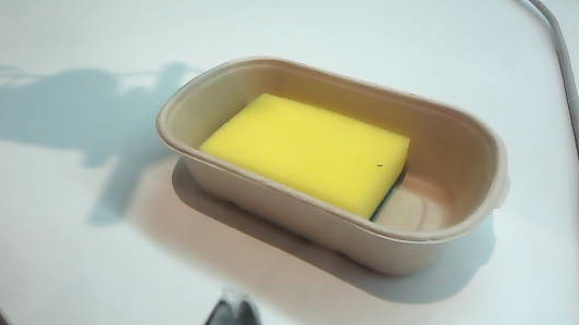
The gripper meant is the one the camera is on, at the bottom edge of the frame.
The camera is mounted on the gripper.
- TCP to the sponge at (342, 160) along tool axis (inches): 6.1
- L/R offset from the jaws to the sponge at (342, 160) (inches; positive means right): 1.6
